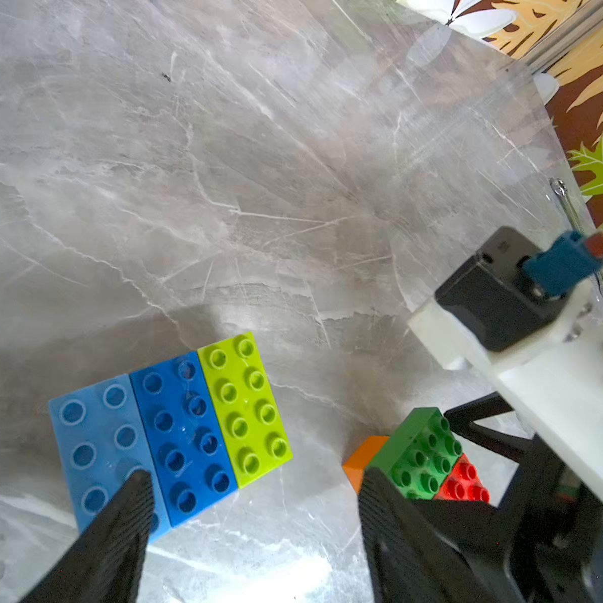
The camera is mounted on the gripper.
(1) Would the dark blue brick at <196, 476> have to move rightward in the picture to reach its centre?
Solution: yes
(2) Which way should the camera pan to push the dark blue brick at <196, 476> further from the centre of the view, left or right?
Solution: right
